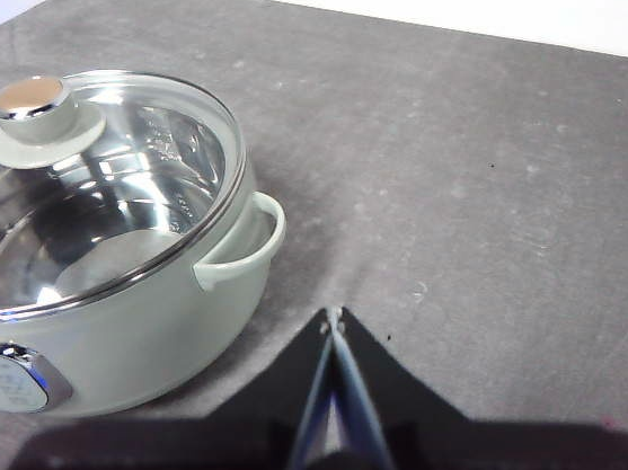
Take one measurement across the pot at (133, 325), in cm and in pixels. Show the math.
Physical size ≈ 25.3 cm
Edges: (125, 70), (125, 409)
Apparent size = 409 − 70 = 339 px
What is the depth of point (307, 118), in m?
0.604
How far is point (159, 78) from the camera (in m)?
0.402
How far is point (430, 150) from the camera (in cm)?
55.4
